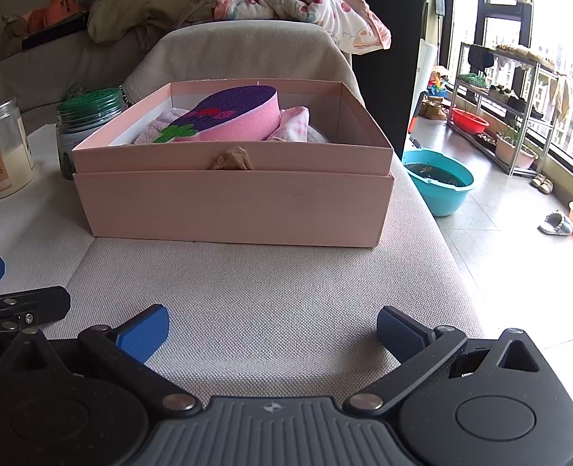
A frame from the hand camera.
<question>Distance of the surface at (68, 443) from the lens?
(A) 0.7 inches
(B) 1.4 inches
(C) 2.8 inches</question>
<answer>B</answer>
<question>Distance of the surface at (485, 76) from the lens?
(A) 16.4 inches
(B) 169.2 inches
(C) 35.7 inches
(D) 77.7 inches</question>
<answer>D</answer>
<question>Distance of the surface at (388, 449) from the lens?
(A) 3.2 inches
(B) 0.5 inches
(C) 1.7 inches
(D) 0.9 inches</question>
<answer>C</answer>
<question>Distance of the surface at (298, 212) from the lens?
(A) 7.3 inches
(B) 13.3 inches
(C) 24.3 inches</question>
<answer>A</answer>
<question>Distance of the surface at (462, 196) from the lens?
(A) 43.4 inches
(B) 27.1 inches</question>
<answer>A</answer>
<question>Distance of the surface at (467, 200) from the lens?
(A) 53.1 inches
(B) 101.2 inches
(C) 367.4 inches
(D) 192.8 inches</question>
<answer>A</answer>
